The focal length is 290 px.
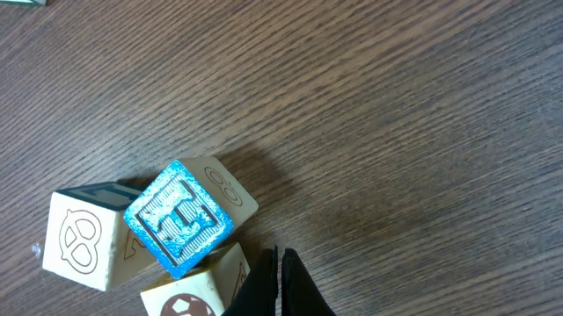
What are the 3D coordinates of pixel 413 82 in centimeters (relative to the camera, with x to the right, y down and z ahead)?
(5.0, -2.7, 10.4)

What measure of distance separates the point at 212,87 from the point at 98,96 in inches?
2.25

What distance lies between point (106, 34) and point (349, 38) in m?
0.108

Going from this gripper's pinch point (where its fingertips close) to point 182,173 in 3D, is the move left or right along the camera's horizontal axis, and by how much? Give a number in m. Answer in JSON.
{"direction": "left", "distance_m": 0.031}

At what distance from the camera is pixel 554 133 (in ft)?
0.316

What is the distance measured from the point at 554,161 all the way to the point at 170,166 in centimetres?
12.9

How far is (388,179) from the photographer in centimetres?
10.8

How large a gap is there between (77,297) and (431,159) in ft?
0.567

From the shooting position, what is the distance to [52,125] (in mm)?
137

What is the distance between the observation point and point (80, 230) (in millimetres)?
100

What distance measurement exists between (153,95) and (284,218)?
0.078m

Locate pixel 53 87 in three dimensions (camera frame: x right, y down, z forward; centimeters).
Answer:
(-10.9, -3.4, 13.6)

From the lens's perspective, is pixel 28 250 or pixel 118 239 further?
pixel 28 250

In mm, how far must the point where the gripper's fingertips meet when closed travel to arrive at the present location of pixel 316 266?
27

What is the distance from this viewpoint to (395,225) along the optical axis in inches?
4.25

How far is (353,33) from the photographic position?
0.108 meters

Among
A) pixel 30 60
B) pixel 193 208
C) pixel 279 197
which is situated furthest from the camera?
pixel 30 60

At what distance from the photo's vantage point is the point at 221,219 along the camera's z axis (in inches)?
3.55

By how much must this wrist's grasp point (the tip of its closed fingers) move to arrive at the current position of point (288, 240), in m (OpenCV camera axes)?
(0.004, -0.001, 0.021)

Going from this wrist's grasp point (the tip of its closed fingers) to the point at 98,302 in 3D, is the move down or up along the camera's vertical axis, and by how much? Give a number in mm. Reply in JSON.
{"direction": "down", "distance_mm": 35}

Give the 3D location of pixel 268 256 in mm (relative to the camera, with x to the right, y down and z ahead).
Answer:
(-3, 29, 84)

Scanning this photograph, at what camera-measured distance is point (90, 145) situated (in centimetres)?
13.3

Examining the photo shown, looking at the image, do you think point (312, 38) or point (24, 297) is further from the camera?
point (24, 297)

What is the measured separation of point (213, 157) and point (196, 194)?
0.027m

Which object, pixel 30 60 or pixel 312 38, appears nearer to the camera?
pixel 312 38

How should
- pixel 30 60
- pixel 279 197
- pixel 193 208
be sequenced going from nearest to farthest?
pixel 193 208
pixel 279 197
pixel 30 60

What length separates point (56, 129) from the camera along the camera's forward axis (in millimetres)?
137
